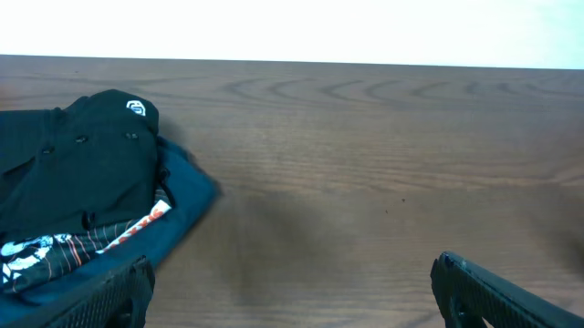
Question: Moving forward 10 centimeters along where it's aimed, does the hand stay short of the black tee located at (82,164)?
Answer: Yes.

Question: How far should you strafe to line up with the navy tee located at (182,197)? [cm] No need to be exact. Number only. Count right as positive.
Answer: -13

Question: Along the approach axis, how far is the navy tee located at (182,197) ahead of the jaws? [cm] No need to be exact. Number only.
Answer: 23

Question: Should you shift left or right to be lined up with the black tee located at (82,164)?
Answer: left

